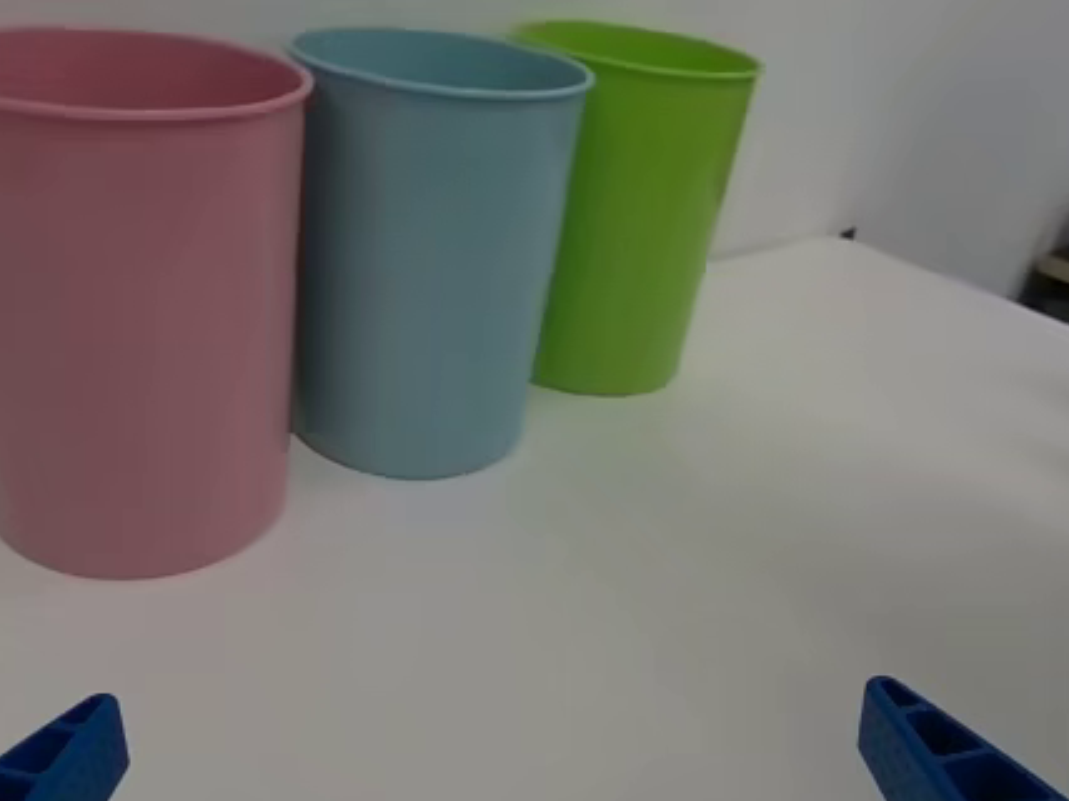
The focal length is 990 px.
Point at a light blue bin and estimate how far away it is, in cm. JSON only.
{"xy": [431, 209], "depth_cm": 48.9}
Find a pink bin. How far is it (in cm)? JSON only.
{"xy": [118, 264], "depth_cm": 38.8}
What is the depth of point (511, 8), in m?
0.648
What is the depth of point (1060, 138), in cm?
133.1
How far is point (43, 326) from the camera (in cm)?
40.0
